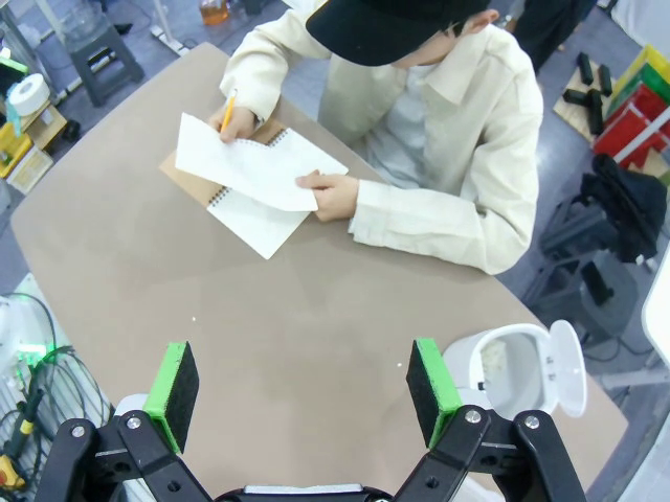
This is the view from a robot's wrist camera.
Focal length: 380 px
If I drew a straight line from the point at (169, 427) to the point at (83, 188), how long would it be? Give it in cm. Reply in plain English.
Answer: Going straight from the point at (169, 427) to the point at (83, 188) covers 71.3 centimeters.
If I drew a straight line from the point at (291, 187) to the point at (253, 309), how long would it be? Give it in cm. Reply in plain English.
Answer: Going straight from the point at (291, 187) to the point at (253, 309) covers 19.3 centimeters.
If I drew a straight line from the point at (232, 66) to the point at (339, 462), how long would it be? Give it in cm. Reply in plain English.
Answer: Going straight from the point at (232, 66) to the point at (339, 462) covers 71.0 centimeters.
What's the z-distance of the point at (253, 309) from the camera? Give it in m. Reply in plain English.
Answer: The depth of the point at (253, 309) is 0.571 meters.
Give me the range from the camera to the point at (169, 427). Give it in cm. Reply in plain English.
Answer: Measured from the camera, the point at (169, 427) is 9.6 centimeters away.
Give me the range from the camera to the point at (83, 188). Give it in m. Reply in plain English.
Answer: The point at (83, 188) lies at roughly 0.621 meters from the camera.
